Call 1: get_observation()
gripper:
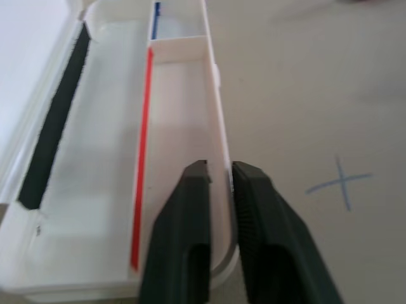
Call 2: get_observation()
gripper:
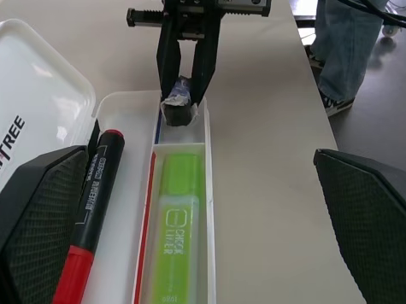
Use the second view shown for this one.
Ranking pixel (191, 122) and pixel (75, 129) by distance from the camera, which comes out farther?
That would be pixel (191, 122).
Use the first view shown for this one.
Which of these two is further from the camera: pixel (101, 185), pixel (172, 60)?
The more distant is pixel (172, 60).
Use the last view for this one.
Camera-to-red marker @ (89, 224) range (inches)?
The red marker @ (89, 224) sits about 8.5 inches away.
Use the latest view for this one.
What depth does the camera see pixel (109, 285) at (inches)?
Pixel (109, 285) sits about 7.9 inches away.
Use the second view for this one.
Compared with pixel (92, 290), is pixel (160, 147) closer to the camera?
no
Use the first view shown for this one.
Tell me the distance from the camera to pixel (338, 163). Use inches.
It's 5.4 inches away.
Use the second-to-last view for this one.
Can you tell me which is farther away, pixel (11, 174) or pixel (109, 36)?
The more distant is pixel (109, 36).
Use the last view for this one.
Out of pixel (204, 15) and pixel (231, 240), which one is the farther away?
Pixel (204, 15), it's more distant.
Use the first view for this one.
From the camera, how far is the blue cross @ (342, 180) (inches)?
Roughly 5.1 inches.
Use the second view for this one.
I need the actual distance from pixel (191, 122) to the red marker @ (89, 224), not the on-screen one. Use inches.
Estimated: 4.7 inches.
